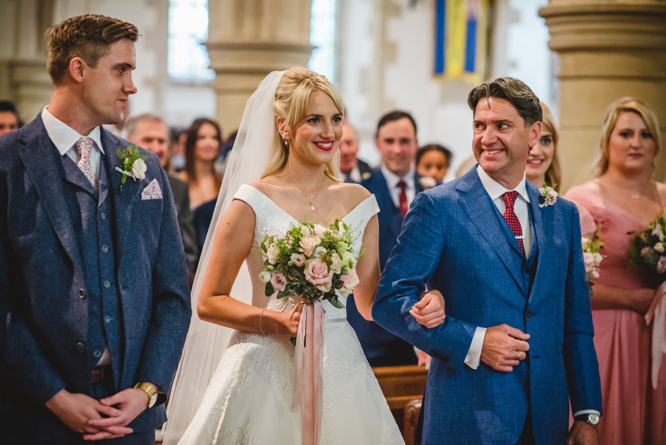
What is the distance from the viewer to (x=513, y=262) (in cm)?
274

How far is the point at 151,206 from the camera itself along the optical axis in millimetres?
2578

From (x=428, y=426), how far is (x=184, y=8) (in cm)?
1456

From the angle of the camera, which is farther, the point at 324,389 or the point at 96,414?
the point at 324,389

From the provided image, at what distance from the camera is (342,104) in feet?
10.1

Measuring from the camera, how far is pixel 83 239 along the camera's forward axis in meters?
2.39

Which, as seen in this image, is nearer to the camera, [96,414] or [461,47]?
[96,414]

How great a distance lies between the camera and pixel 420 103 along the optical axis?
15719 mm

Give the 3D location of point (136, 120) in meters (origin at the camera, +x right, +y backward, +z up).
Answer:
(-1.50, -5.74, 0.78)

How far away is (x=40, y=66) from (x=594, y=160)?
9.70 m

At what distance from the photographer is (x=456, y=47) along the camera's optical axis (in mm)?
15289

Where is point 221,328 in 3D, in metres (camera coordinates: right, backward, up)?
(-0.49, -3.32, -0.47)

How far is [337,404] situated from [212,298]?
63 cm

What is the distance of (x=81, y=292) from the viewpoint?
235 cm

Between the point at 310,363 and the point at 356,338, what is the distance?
311 millimetres

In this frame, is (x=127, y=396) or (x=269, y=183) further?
(x=269, y=183)

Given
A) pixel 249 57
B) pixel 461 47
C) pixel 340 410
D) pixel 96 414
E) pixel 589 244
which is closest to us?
pixel 96 414

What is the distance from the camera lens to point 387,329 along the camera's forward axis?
2799 mm

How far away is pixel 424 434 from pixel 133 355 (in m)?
1.12

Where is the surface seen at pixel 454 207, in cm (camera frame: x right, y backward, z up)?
(45, -278, 6)

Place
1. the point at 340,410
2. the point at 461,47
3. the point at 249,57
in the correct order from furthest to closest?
the point at 461,47
the point at 249,57
the point at 340,410

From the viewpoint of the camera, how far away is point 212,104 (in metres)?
16.0

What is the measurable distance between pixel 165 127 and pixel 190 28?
35.4ft
